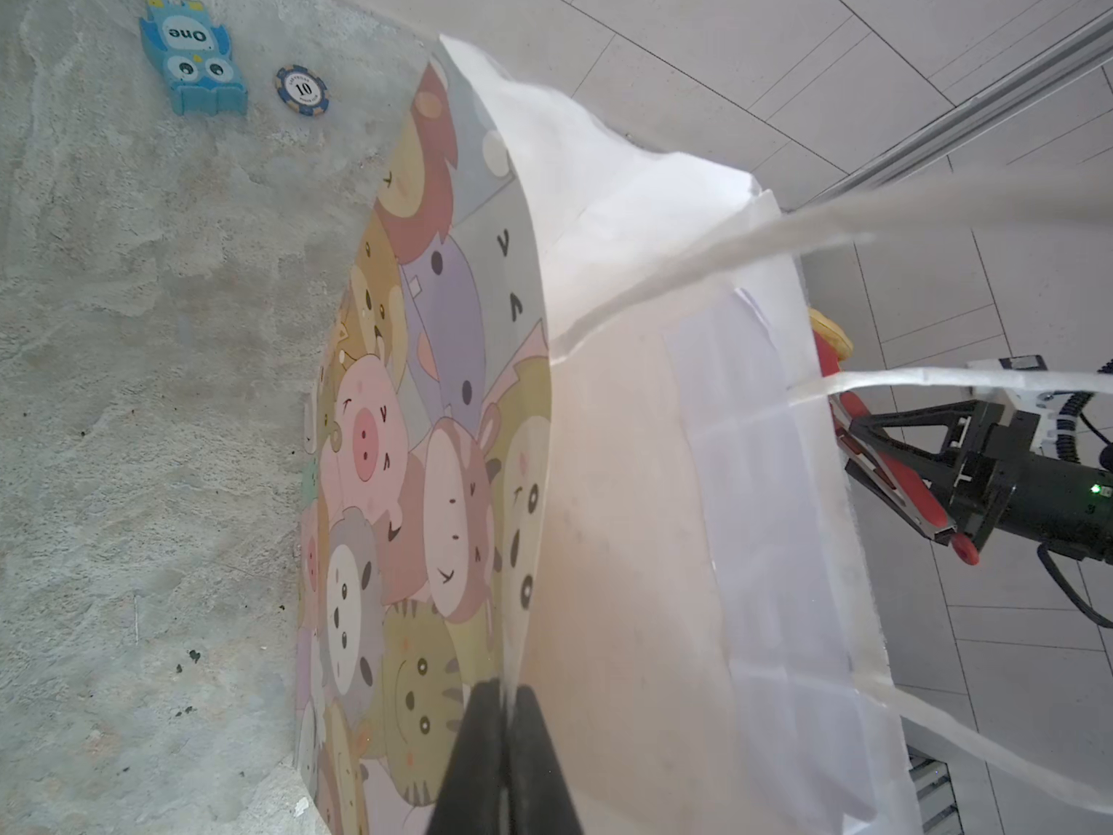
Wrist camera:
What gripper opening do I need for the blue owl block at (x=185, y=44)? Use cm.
5 cm
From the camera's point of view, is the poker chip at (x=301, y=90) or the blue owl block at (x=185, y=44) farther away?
the poker chip
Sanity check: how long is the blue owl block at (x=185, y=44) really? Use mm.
79 mm
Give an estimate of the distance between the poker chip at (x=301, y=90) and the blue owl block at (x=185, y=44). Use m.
0.08 m
